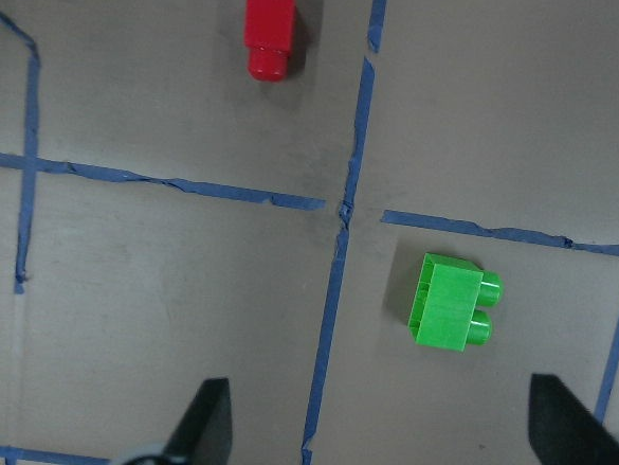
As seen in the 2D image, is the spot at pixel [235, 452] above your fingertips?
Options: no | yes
no
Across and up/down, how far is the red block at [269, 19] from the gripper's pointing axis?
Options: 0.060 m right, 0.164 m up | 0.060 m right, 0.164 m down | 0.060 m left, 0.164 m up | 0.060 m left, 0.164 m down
0.060 m left, 0.164 m up
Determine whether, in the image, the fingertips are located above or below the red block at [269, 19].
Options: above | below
below
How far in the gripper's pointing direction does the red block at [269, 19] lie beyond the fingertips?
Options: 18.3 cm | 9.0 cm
18.3 cm
